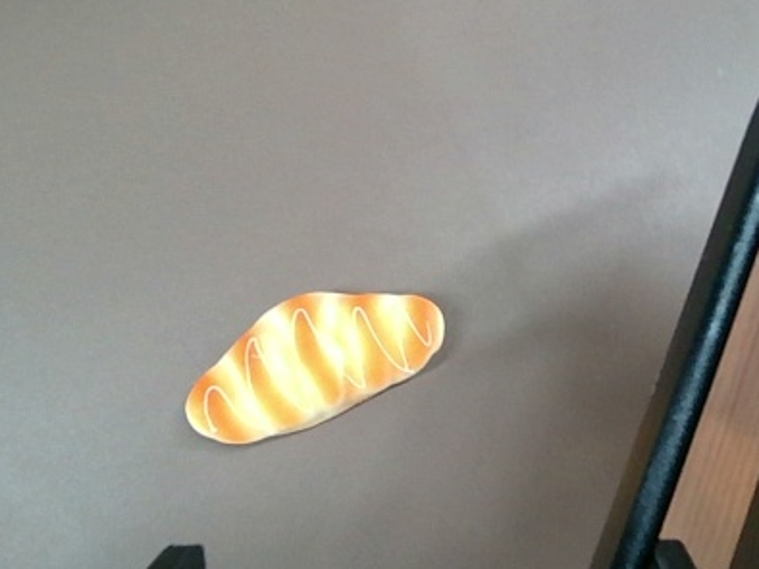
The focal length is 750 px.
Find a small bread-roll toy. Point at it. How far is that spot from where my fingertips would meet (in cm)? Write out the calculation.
Where the fingertips would meet: at (420, 518), depth ≈ 16.3 cm
Small bread-roll toy: at (322, 353), depth ≈ 37.1 cm
Forward = object depth − fingertip depth = 37.1 − 16.3 = 20.8 cm
Right of the fingertips ≈ -6.4 cm
Down from the fingertips ≈ -1.5 cm
Total distance = √(forward² + right² + down²) = √(20.8² + (-6.4)² + (-1.5)²) = 21.8 cm
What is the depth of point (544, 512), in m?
0.395
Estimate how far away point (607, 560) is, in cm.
13.9
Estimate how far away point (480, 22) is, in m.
0.423
